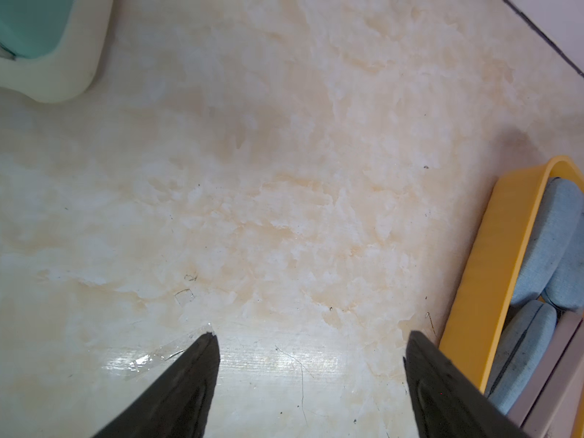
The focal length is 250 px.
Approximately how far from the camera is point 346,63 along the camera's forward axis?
257mm

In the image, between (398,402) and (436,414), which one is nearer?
(436,414)

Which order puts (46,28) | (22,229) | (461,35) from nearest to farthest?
(46,28) < (22,229) < (461,35)

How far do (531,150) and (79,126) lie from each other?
0.583 meters

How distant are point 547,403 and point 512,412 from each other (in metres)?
0.037

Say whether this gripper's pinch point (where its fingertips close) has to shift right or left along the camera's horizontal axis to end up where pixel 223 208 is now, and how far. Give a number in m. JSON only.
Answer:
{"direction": "left", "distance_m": 0.066}

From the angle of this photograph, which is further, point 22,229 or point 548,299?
point 548,299

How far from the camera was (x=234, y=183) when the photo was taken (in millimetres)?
222

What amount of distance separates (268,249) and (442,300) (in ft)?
0.803

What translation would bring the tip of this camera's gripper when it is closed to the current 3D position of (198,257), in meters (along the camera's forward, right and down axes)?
(0.117, -0.084, -0.018)

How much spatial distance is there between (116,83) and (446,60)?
373 mm

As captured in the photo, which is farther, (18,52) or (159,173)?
(159,173)

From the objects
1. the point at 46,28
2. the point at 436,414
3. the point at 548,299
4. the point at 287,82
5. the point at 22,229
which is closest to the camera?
the point at 436,414

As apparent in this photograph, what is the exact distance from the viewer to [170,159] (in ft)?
0.672

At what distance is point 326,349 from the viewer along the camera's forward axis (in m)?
0.256

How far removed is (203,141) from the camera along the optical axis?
0.697 ft

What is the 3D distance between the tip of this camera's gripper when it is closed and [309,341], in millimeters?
168

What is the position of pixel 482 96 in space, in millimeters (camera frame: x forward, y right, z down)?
(333, 277, -167)

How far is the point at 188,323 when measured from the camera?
212mm

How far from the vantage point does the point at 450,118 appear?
0.312m

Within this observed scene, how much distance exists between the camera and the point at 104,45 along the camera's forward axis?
0.189 metres

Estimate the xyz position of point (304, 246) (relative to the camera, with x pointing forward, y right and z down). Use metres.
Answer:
(0.245, 0.013, 0.025)

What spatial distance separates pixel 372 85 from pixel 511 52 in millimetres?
285

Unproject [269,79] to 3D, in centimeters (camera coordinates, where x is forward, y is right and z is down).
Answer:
(23.0, -2.1, -12.3)

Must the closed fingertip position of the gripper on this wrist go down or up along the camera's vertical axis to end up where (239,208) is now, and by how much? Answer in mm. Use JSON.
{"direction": "up", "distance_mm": 57}

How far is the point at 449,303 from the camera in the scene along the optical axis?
316 millimetres

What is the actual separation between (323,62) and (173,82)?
0.477 feet
